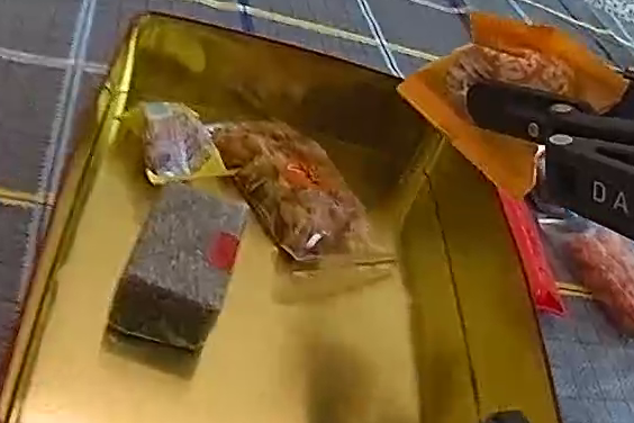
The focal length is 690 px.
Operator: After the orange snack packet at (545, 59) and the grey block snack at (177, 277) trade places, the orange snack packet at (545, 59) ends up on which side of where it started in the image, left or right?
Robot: left
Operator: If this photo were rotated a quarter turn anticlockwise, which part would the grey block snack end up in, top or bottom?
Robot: bottom
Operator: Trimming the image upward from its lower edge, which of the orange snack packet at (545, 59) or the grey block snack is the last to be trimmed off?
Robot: the orange snack packet
